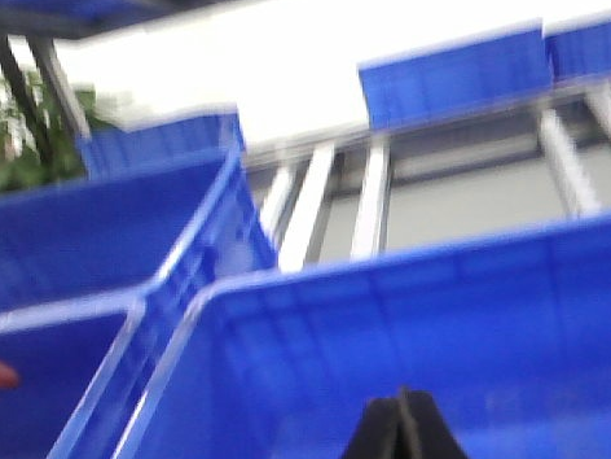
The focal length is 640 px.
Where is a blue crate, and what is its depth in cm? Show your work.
Position in the image: (461, 79)
Opposite edges: (366, 101), (545, 60)
Apparent span = √((545 − 366)² + (101 − 60)²) = 184 px
Physical span ≈ 41.1 cm
Distance from the camera = focal length × physical span / apparent span = 640 × 41.1 / 184 = 143.0 cm
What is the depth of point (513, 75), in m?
1.435
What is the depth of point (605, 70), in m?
1.733
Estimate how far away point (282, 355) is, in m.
0.551
